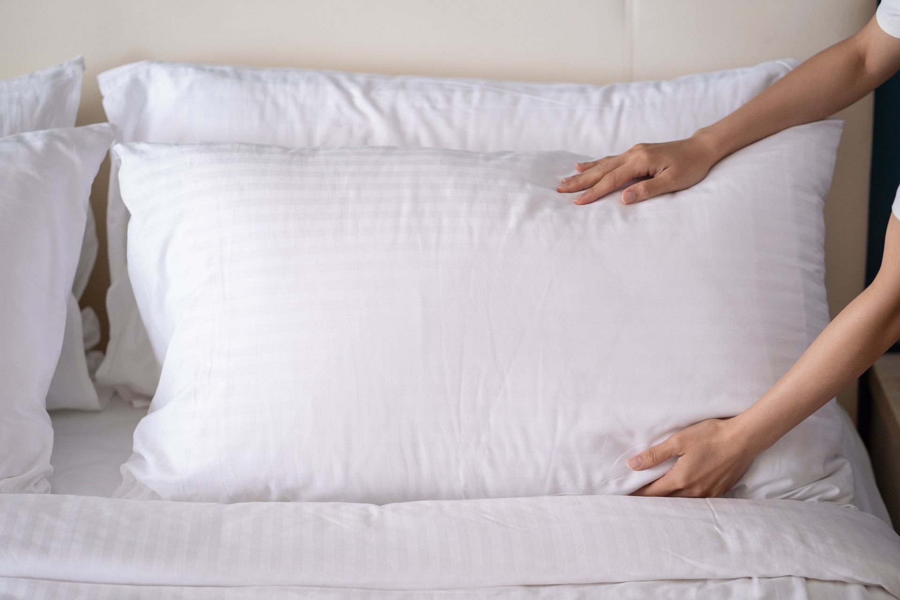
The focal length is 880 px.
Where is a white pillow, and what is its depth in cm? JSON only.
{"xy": [467, 321], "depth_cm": 87.6}
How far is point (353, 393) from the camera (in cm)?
86.6
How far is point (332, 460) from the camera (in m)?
0.869
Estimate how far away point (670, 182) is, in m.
0.947
